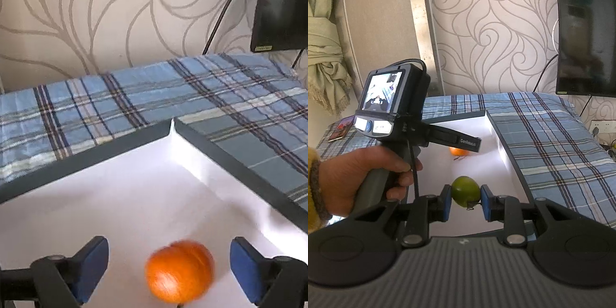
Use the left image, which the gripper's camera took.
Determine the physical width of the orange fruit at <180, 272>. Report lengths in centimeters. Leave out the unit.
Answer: 4.0
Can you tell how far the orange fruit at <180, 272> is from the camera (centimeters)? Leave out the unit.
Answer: 15.9
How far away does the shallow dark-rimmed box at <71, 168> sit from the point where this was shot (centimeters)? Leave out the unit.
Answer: 22.4
